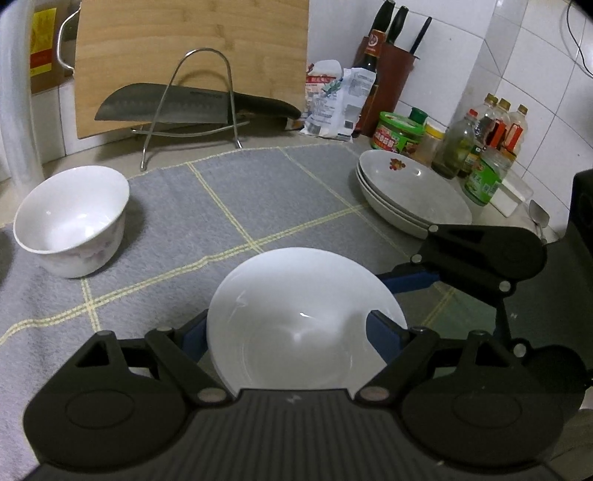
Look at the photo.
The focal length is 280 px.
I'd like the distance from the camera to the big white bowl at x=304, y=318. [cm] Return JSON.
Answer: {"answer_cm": 17.8}
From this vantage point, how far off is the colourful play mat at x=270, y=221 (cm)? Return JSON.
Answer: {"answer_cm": null}
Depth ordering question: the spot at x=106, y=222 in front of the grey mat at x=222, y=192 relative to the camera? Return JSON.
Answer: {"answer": true}
